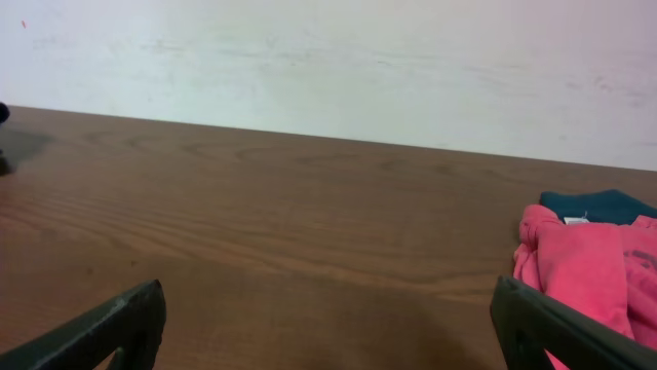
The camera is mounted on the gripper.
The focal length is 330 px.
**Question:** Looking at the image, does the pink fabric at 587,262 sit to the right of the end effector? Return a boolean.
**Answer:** true

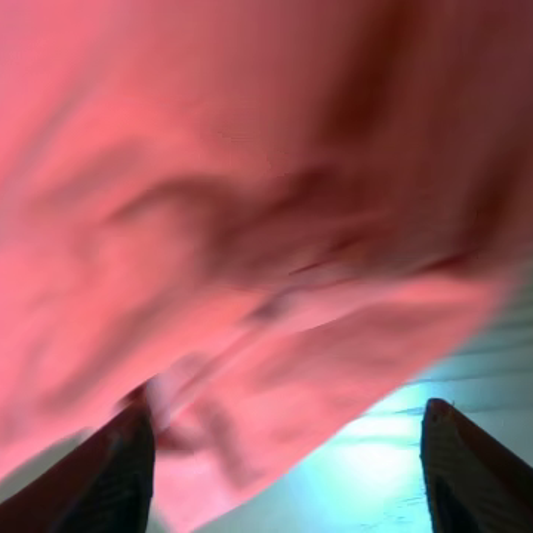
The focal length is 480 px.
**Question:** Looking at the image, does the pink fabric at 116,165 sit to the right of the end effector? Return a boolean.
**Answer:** false

